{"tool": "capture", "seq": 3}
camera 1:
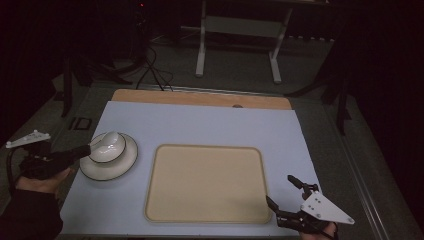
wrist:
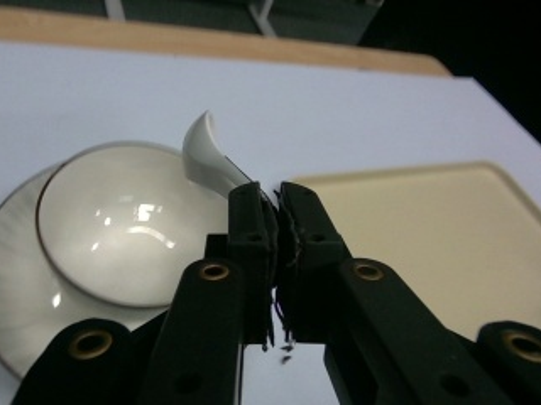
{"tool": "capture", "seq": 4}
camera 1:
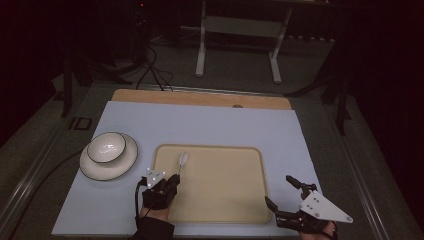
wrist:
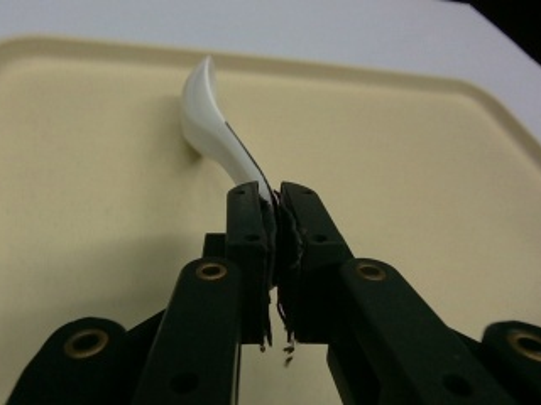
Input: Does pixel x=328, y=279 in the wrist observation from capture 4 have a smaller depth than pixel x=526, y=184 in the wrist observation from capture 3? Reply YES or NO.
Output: YES
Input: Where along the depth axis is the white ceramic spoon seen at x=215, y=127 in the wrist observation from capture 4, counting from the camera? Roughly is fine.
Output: 144 mm
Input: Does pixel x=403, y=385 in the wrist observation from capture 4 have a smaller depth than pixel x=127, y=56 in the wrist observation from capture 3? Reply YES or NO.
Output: YES
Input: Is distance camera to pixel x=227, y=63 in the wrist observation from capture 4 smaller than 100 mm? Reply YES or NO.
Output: NO
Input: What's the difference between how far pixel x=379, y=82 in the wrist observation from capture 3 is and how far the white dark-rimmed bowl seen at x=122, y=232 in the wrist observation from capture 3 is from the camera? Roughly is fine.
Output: 341 mm
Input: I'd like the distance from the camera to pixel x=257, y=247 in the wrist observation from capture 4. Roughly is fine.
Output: 78 mm
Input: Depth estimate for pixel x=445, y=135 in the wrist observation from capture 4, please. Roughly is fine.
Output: 285 mm
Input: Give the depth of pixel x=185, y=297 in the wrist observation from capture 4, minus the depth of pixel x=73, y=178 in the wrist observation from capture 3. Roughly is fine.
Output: -147 mm
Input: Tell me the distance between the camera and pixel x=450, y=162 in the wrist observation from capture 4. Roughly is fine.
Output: 265 mm
